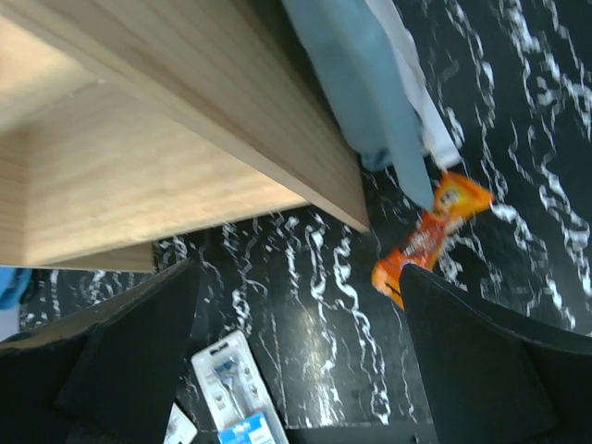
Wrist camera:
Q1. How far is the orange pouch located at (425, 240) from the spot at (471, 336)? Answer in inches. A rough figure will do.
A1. Looks like 14in.

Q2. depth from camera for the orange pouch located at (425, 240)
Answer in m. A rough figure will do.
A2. 0.43m from the camera.

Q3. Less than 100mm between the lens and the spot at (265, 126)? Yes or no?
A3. No.

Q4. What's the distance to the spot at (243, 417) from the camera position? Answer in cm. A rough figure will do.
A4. About 53cm from the camera.

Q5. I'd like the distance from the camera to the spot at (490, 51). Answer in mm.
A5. Depth: 477mm.

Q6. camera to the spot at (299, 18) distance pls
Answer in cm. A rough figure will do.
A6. I'd say 21cm.

